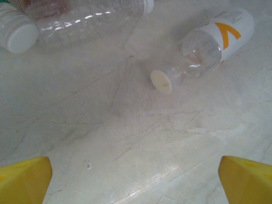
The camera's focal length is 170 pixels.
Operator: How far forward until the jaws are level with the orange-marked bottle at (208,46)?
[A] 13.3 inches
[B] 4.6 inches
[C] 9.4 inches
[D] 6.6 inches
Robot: D
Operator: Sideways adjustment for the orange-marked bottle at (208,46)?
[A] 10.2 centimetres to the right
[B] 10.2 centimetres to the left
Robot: A
